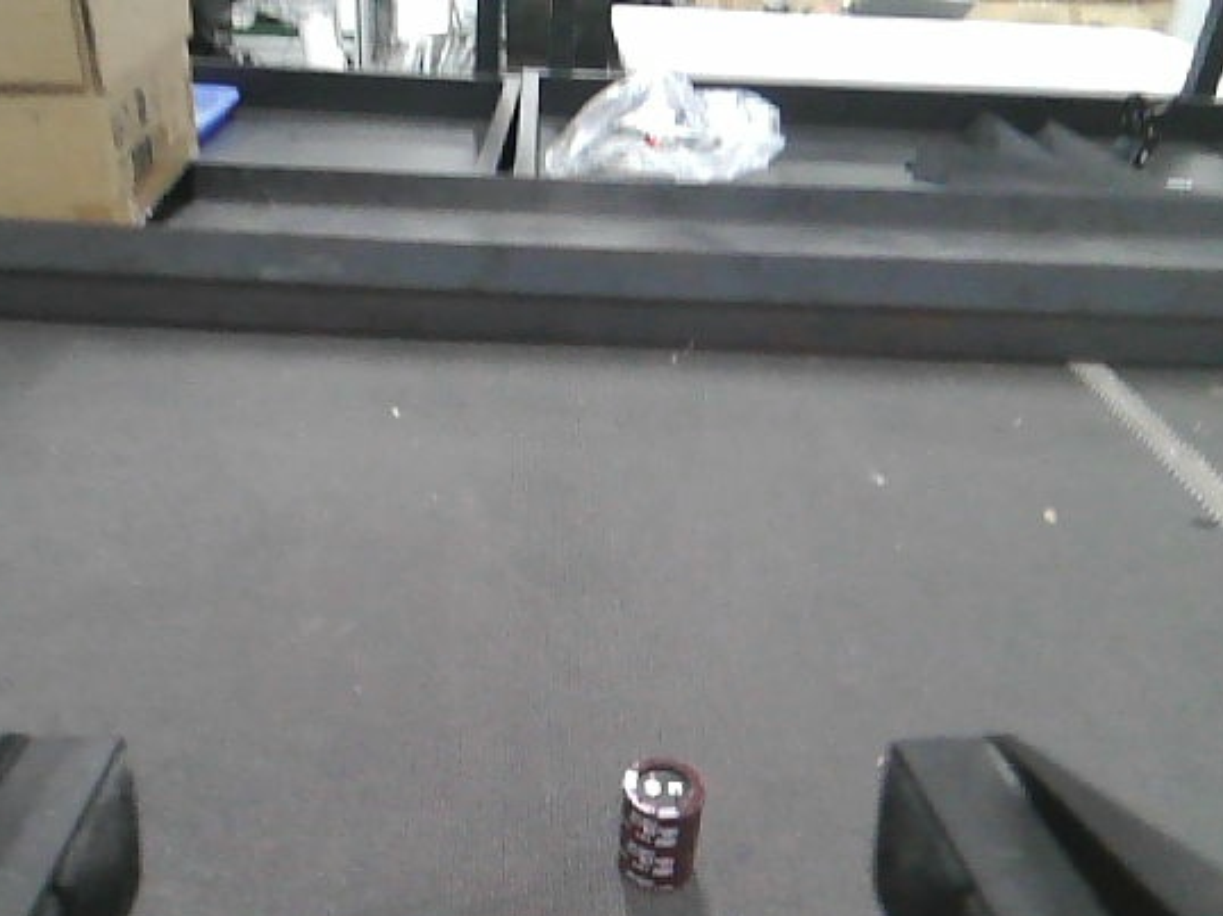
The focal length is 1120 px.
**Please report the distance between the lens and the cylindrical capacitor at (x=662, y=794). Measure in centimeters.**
The cylindrical capacitor at (x=662, y=794) sits about 42.3cm away.

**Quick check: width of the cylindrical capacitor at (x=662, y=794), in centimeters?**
I'd estimate 2.8cm.

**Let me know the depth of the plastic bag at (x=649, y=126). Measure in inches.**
Somewhere near 56.0in.

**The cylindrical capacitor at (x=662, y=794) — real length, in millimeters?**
Estimated 48mm.

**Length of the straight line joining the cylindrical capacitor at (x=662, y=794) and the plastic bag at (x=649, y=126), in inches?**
~45.9in

